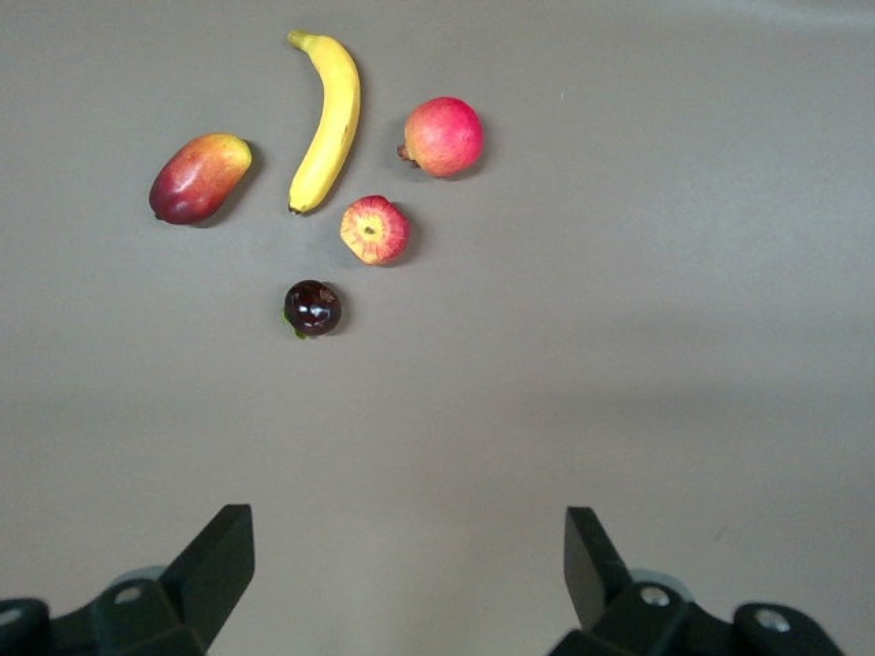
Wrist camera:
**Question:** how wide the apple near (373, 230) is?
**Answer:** Approximately 0.069 m

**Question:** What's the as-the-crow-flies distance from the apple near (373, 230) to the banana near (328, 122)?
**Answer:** Approximately 0.125 m

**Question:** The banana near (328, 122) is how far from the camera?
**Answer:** Approximately 0.543 m

